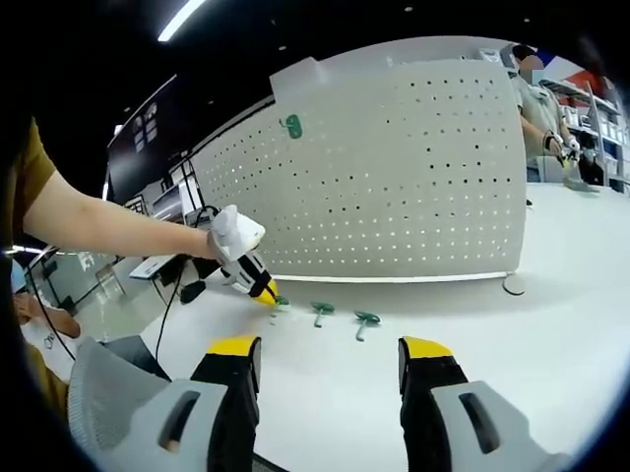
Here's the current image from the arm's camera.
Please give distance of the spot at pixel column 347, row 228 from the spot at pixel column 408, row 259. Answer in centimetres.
Around 12.1 centimetres, point to point.
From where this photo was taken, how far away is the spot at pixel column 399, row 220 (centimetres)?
I'd estimate 32.6 centimetres.
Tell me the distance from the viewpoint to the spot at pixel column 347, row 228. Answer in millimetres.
I'd estimate 369 millimetres.
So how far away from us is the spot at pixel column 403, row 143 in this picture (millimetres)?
The camera is 267 millimetres from the spot at pixel column 403, row 143.
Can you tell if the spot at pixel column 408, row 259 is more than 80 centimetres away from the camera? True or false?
False.
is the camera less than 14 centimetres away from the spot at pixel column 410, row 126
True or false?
False.
